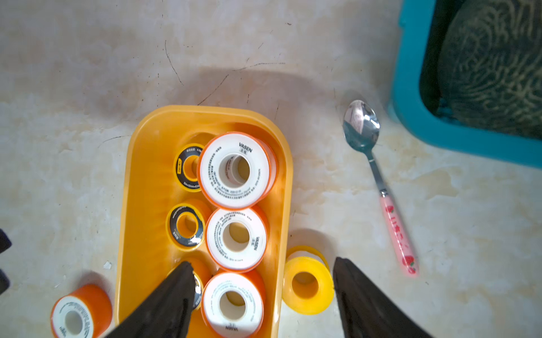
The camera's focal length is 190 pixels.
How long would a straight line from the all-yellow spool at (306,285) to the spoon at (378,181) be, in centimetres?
13.7

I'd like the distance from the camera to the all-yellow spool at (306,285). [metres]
0.220

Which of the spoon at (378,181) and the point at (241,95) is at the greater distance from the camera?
point at (241,95)

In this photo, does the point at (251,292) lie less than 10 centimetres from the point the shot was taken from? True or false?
false

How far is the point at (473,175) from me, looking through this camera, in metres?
0.196

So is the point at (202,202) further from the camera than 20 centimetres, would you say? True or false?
true

